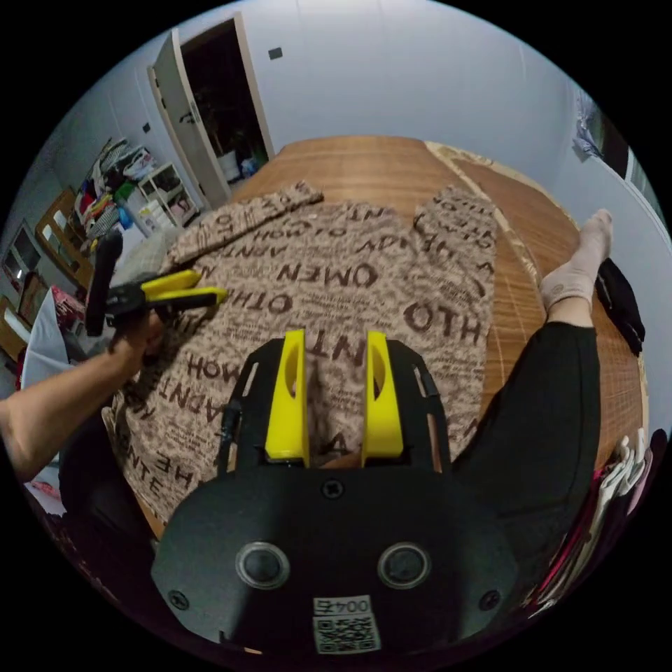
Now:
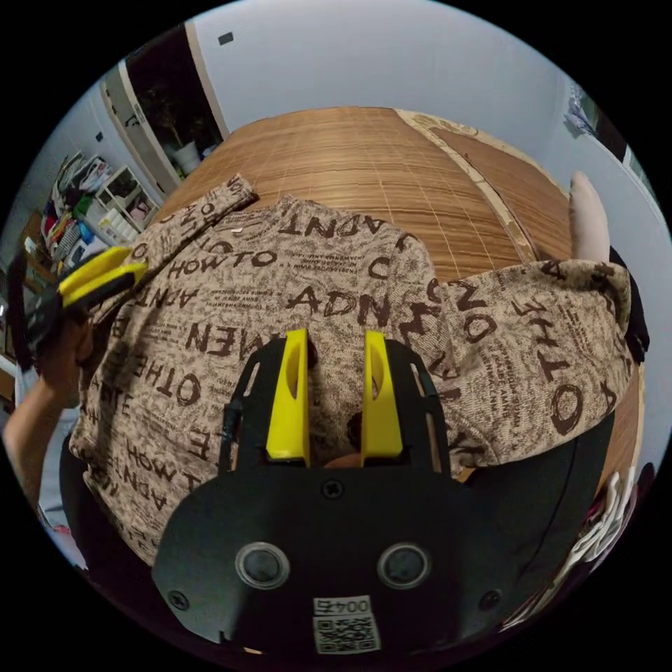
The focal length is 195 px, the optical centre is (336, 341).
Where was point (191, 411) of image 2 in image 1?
[280, 316]
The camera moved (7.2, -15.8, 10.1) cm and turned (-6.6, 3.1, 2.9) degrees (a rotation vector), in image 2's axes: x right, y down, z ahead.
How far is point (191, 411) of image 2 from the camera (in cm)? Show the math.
In image 1: (280, 316)
Lens distortion: too large to triangulate
Depth: about 19.6 cm
